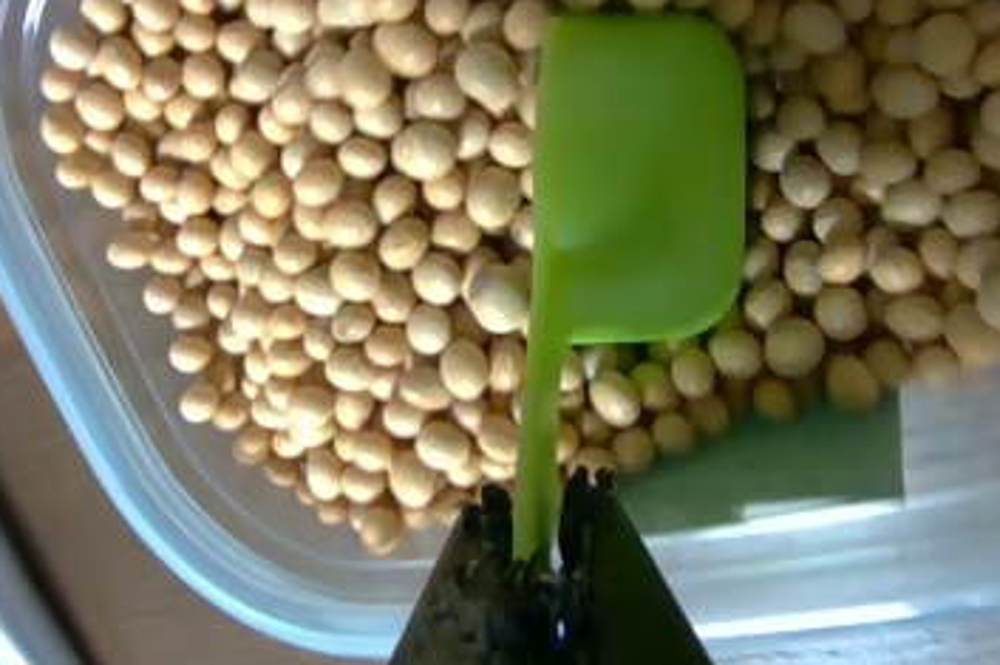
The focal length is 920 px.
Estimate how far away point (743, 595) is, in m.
0.107
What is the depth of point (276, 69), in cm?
12.8
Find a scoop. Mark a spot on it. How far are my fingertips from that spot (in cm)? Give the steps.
Where the fingertips would meet: at (516, 587), depth ≈ 9.5 cm
Scoop: at (644, 103), depth ≈ 10.7 cm
Ahead = object depth - fingertip depth = 10.7 - 9.5 = 1.2 cm
Right of the fingertips ≈ 1.5 cm
Down from the fingertips ≈ -5.2 cm
Total distance = √(ahead² + right² + down²) = √(1.2² + 1.5² + (-5.2)²) = 5.5 cm
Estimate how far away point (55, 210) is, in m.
0.135
